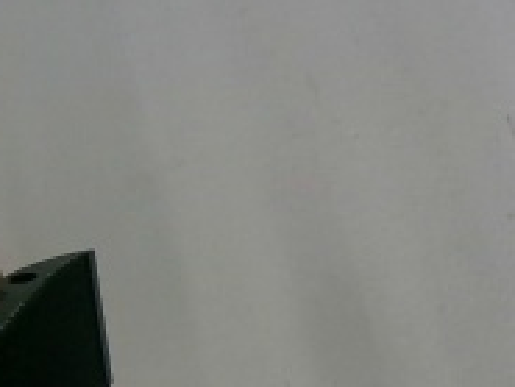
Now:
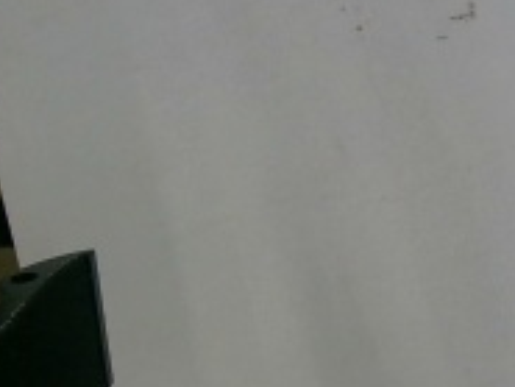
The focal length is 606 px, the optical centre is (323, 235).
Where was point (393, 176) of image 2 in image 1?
[367, 114]
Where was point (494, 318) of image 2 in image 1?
[468, 257]
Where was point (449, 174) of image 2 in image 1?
[424, 111]
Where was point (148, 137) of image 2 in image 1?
[115, 75]
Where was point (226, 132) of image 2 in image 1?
[195, 69]
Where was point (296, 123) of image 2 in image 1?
[267, 60]
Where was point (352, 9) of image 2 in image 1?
out of view
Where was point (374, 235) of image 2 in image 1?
[347, 173]
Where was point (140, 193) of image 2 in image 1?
[107, 133]
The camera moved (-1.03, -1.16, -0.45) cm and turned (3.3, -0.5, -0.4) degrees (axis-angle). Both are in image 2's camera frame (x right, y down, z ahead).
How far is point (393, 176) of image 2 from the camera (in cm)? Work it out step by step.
Match in image 1: (367, 114)
Lens distortion: small
Corrected for the turn = (367, 114) rotated by (-3.3, 0.5, 0.4) degrees = (373, 150)
Disparity in y = 150 - 176 = -26 px
Pixels from centre = 150 - 235 = -85 px
Depth = (focal length * move down - pixels from centre * move ahead) / disparity = (606 * (-1.16) - (-85) * (-0.45)) / (-26) = (-702.96 - 38.25) / (-26) = -741.21 / (-26) = 28.5 cm
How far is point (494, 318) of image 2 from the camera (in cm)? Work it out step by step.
Match in image 1: (468, 257)
Lens distortion: small
Corrected for the turn = (468, 257) rotated by (-3.3, 0.5, 0.4) degrees = (474, 293)
Disparity in y = 293 - 318 = -25 px
Pixels from centre = 293 - 235 = 58 px
Depth = (focal length * move down - pixels from centre * move ahead) / disparity = (606 * (-1.16) - 58 * (-0.45)) / (-25) = (-702.96 - (-26.1)) / (-25) = -676.86 / (-25) = 27.1 cm
